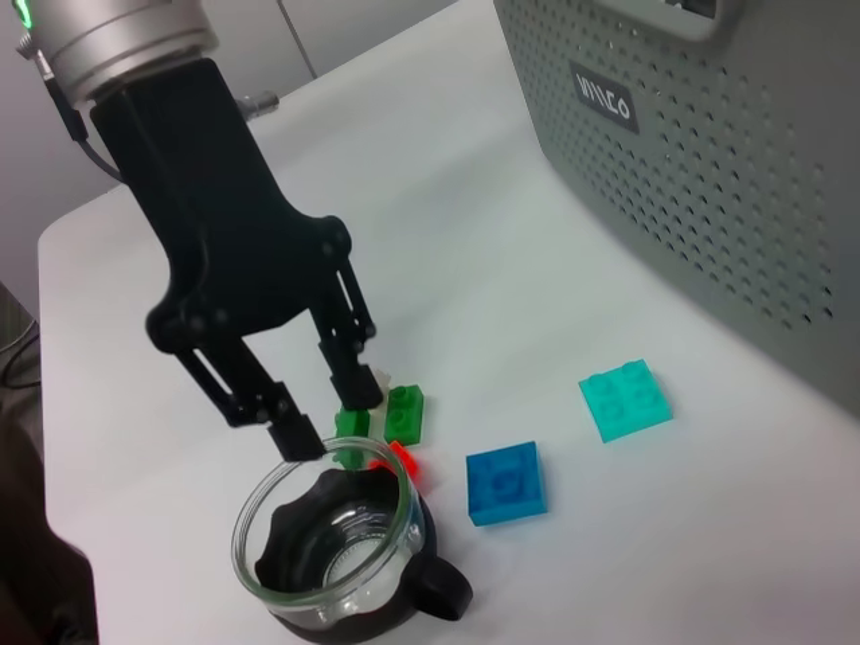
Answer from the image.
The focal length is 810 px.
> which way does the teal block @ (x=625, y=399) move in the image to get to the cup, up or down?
down
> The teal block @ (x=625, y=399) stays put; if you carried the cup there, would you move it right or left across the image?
right
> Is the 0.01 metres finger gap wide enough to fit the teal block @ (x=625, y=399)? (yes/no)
no
